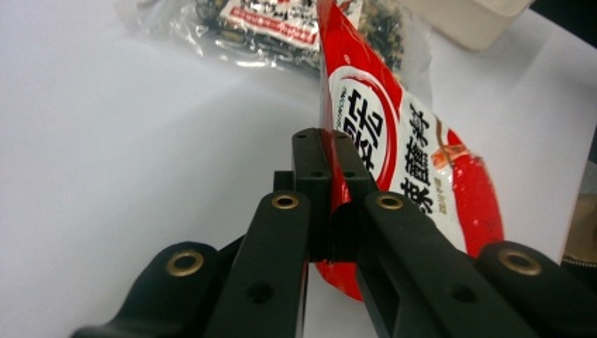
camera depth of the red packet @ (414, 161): 18.2 cm
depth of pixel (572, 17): 47.5 cm
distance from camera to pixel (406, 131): 18.0 cm
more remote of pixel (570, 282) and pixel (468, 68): pixel (468, 68)
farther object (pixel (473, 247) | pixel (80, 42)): pixel (80, 42)
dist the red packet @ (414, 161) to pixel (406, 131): 1.8 cm
